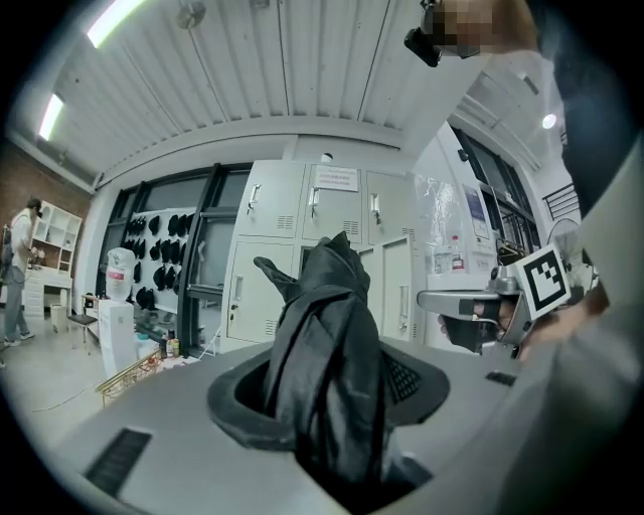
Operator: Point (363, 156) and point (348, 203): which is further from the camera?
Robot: point (363, 156)
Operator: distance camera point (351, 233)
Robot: around 0.651 meters
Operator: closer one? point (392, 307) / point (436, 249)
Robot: point (392, 307)
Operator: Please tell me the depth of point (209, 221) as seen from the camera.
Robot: around 1.399 meters
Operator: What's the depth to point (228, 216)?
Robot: around 1.373 meters
